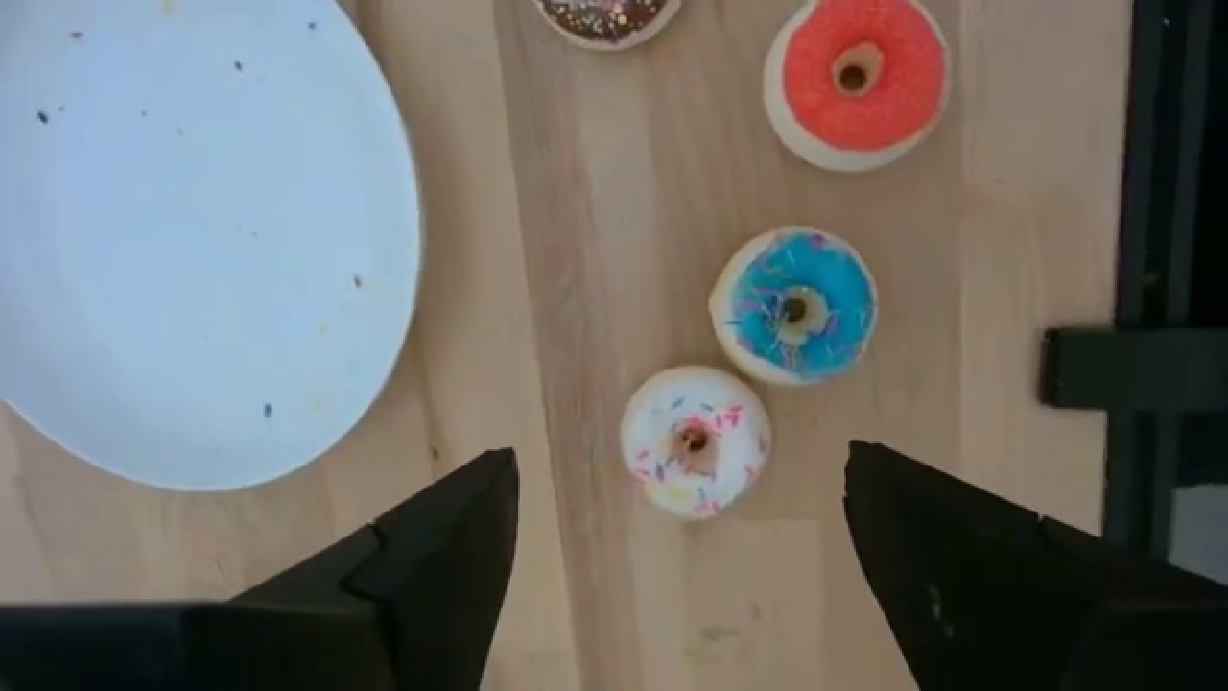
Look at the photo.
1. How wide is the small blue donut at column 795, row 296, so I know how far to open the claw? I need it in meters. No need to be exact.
About 0.05 m
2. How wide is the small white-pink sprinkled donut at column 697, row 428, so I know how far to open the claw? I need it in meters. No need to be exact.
About 0.05 m
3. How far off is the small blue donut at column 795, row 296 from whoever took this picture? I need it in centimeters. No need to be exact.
About 19 cm
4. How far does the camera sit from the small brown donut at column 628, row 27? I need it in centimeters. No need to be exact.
About 18 cm
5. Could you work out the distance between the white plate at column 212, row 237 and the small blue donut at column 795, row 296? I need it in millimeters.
About 207 mm
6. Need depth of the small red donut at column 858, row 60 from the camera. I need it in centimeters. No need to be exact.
About 17 cm
